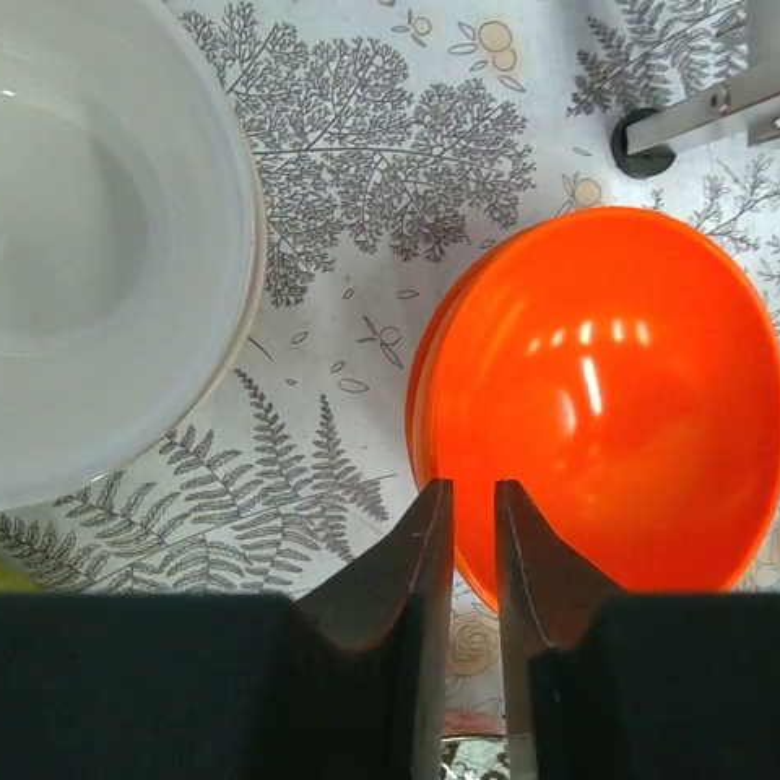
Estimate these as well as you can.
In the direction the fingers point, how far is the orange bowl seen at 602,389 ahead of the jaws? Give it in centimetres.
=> 5.3 cm
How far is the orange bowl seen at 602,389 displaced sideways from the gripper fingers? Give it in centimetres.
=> right: 3.6 cm
